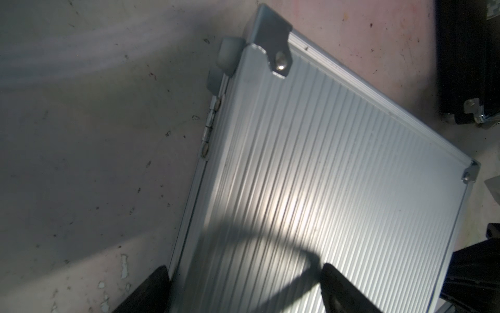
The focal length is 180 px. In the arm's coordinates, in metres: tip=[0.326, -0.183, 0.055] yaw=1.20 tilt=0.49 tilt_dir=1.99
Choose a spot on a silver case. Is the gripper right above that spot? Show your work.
Silver case: at (324, 176)
Going straight down, the gripper lands at: (246, 260)
Error right in the image ≈ 0.038 m
Error up in the image ≈ 0.044 m
Image right, in the arm's axes = (cos(yaw), sin(yaw)) = (cos(1.20), sin(1.20)) = (0.362, 0.932)
Image up, in the arm's axes = (-sin(yaw), cos(yaw)) = (-0.932, 0.362)
Move = error right × image right + error up × image up = 0.038 × (0.362, 0.932) + 0.044 × (-0.932, 0.362) = (-0.027, 0.051) m
New position = tip + move = (0.326, -0.183) + (-0.027, 0.051) = (0.299, -0.132) m
Distance to move = √((-0.027)² + 0.051²) = 0.058 m
Lined up (within 0.02 m)? 0.058 ≥ 0.02, so no
